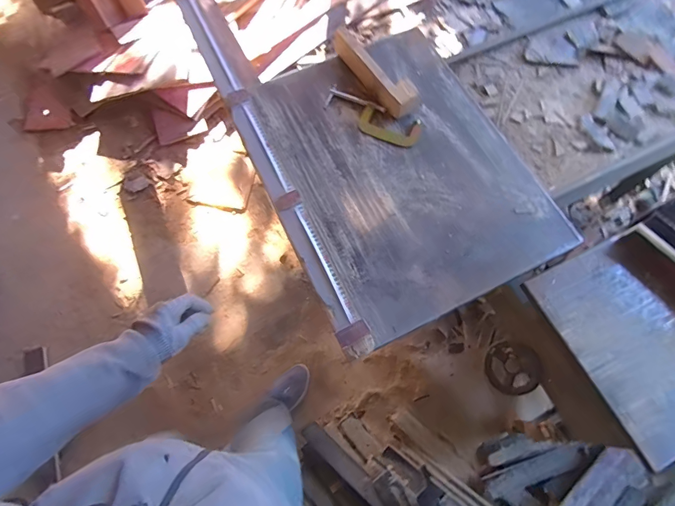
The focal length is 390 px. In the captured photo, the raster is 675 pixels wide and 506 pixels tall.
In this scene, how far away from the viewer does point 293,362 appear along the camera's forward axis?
1.445m

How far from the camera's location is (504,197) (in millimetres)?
868

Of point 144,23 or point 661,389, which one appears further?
point 144,23

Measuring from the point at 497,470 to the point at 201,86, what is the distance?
1856 mm

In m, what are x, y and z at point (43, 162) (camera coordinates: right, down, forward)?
(-1.223, -0.377, 1.632)

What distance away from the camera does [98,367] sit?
19.29 inches

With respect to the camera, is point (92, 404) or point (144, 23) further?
point (144, 23)

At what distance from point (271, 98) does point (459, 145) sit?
0.471 metres

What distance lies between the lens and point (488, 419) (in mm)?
1214

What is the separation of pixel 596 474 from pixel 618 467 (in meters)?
0.077

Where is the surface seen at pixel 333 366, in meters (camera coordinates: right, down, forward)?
(-0.014, 0.410, 1.413)

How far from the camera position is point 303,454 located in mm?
1313

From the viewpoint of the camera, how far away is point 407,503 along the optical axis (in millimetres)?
1215

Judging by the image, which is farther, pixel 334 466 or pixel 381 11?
pixel 381 11

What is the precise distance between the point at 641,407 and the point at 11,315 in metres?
1.873

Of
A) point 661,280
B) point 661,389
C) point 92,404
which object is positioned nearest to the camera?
point 92,404

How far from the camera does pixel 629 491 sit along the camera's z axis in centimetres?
123.7

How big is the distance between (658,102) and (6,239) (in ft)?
7.522

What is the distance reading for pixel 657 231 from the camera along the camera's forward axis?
32.01 inches

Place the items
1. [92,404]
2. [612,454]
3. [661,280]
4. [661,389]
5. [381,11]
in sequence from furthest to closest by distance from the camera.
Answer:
[381,11], [612,454], [661,280], [661,389], [92,404]

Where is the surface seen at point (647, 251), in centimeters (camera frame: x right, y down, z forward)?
(64.8, -0.3, 82.0)

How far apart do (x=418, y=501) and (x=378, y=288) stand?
827 mm

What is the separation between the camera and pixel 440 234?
0.842 meters
